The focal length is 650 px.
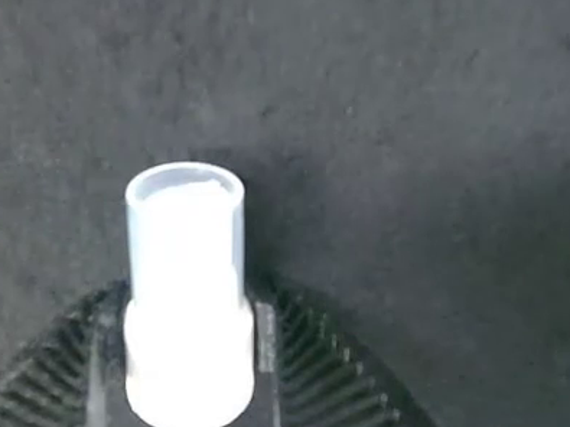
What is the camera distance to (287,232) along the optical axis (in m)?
0.11

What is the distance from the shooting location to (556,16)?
0.09m

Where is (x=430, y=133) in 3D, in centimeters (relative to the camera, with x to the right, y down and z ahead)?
(2.2, -1.2, 10.4)

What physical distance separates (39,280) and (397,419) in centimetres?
7.0

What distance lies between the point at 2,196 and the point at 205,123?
41 millimetres

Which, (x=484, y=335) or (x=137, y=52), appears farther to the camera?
(x=484, y=335)

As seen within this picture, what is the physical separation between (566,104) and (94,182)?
0.247 ft

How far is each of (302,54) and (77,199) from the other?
4.7 centimetres

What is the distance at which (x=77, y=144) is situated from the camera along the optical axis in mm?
108

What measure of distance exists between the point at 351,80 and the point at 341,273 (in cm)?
3.5

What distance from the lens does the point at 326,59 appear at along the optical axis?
99 millimetres

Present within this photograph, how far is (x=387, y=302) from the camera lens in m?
0.12

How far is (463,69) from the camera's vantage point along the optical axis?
0.10 metres

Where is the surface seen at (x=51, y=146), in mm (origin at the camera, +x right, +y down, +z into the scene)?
(-40, -11, 108)

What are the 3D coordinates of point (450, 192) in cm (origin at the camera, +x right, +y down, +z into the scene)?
(2.6, -0.3, 10.8)

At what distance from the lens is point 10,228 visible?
11.7 cm

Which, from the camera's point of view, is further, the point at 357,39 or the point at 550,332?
the point at 550,332

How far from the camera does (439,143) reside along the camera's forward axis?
104 mm

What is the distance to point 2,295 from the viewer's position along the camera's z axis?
0.12 meters
